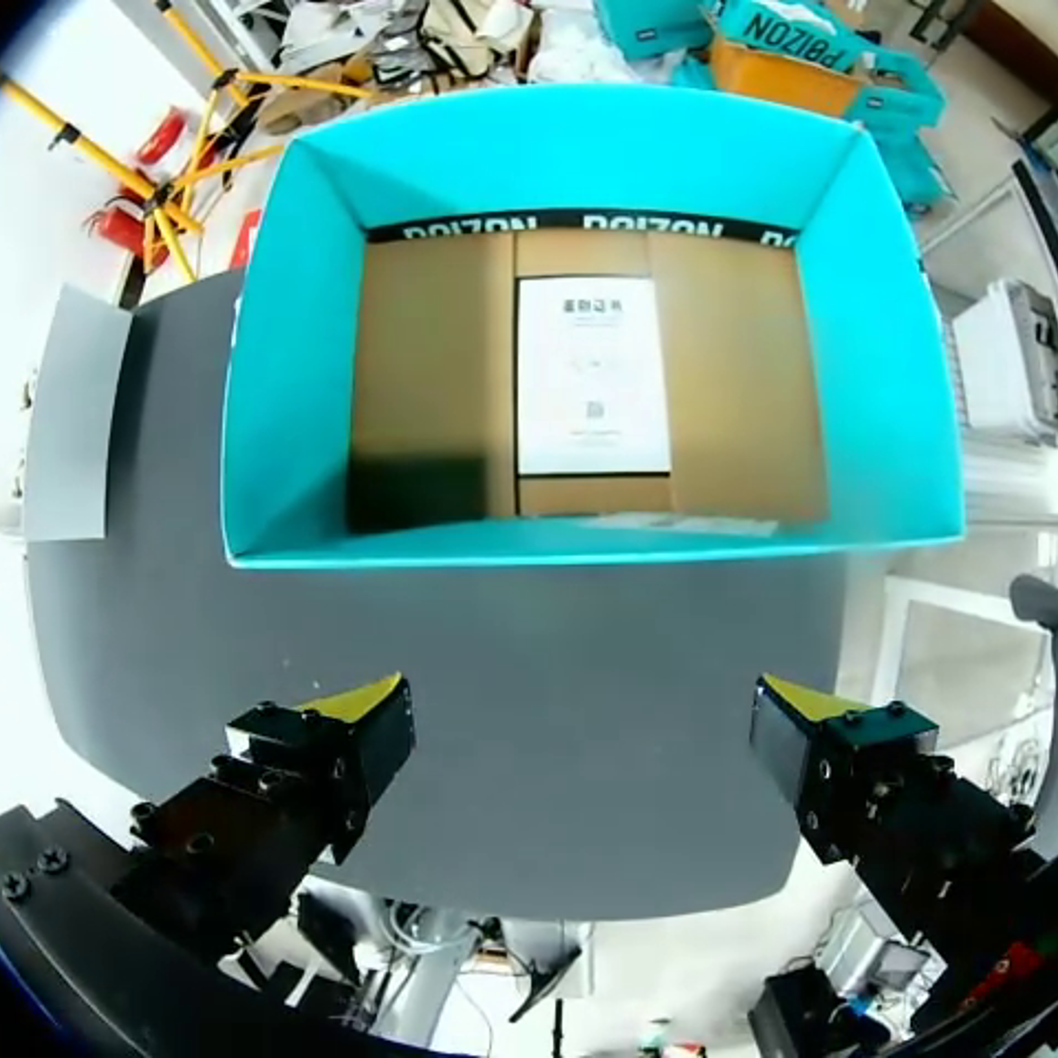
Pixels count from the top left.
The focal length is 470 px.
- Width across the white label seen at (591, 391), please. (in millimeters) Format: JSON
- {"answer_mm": 111}
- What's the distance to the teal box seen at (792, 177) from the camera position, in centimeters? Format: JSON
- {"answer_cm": 25.5}
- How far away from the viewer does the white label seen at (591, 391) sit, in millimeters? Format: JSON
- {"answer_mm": 346}
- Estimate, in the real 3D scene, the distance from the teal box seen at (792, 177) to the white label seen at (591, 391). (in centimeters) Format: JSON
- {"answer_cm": 24.0}
